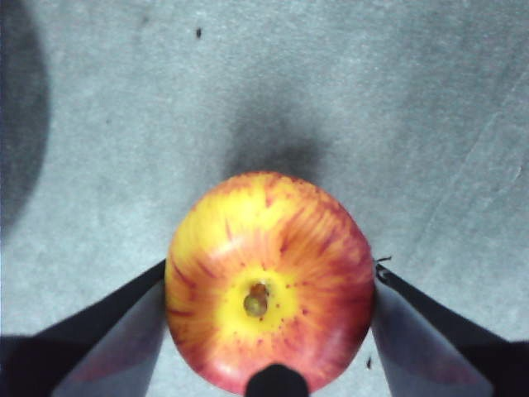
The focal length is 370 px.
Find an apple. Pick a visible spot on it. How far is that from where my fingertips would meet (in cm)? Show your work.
Where the fingertips would meet: pixel (270, 269), depth ≈ 13.4 cm
Apple: pixel (269, 268), depth ≈ 9.8 cm
Ahead = object depth − fingertip depth = 9.8 − 13.4 = -3.6 cm
Right of the fingertips ≈ 0.0 cm
Down from the fingertips ≈ -0.7 cm
Distance = √(ahead² + right² + down²) = √((-3.6)² + 0.0² + (-0.7)²) = 3.7 cm
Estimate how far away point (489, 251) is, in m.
0.166
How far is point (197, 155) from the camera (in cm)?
16.7
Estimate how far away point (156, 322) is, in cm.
10.4
